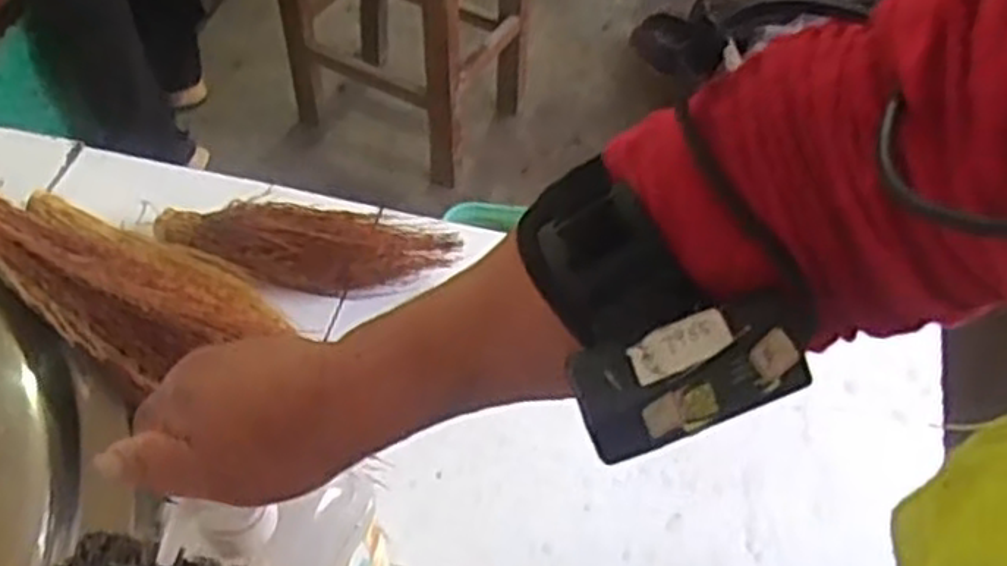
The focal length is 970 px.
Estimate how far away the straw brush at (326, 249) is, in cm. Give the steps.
Edges: (154, 222), (456, 259)
Real size across the view ≈ 24.3 cm
Apparent size = √((456 − 154)² + (259 − 222)²) = 304 px
Depth = focal length × real size / apparent size = 970 × 24.3 / 304 = 77.5 cm
